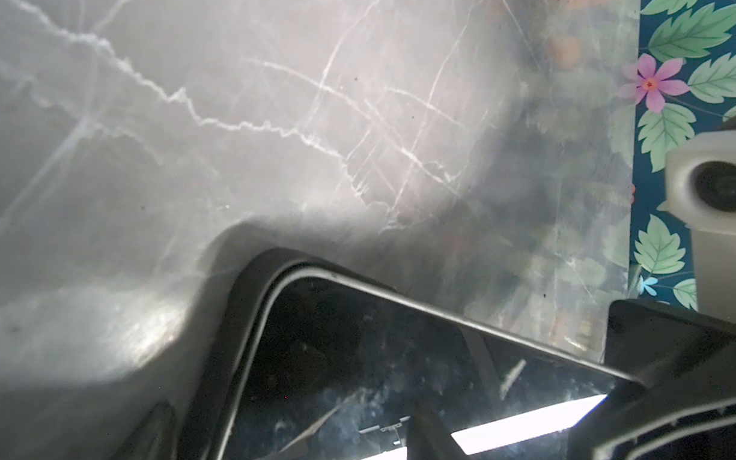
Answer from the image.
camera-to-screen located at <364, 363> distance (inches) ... 4.7
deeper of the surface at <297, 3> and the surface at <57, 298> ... surface at <297, 3>
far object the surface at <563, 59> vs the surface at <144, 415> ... surface at <563, 59>
